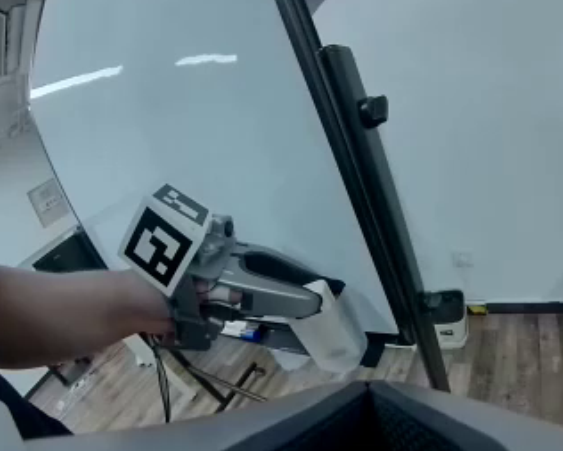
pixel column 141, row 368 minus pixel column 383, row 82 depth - 1395 mm
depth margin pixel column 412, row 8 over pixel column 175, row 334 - 456 mm
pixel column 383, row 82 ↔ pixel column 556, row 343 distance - 1384 mm
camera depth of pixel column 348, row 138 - 212 mm
